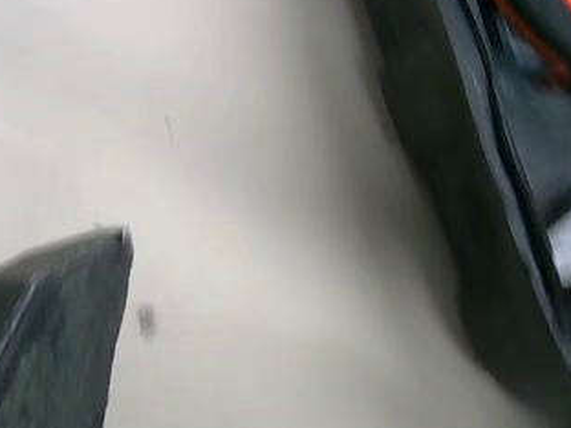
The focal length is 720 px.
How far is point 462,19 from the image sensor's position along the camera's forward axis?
12.0 centimetres

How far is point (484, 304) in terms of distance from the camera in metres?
0.126

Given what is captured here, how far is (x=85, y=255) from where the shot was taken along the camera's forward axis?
0.272 ft

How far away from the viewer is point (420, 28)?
0.125 metres

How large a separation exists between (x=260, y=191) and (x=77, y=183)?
0.094 ft

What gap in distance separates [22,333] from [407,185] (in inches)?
3.23

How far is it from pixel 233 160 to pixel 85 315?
0.045 m

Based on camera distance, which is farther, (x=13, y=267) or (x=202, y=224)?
(x=202, y=224)

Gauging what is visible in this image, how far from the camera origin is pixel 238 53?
0.127 meters

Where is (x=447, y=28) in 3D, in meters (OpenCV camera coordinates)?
(0.027, -0.031, 0.118)

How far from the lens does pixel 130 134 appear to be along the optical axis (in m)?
0.115

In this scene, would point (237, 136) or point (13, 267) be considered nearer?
point (13, 267)

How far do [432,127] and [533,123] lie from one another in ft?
0.057

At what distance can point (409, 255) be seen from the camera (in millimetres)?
129

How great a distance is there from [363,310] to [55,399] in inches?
2.36

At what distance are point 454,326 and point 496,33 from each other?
53mm

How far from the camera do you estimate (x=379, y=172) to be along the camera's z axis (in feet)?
0.431

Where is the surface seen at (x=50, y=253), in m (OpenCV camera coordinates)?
(-0.026, 0.004, 0.083)

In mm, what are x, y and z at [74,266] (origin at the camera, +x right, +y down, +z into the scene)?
(-22, 6, 80)

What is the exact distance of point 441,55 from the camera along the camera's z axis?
120mm

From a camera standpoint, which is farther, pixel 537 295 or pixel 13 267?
pixel 537 295
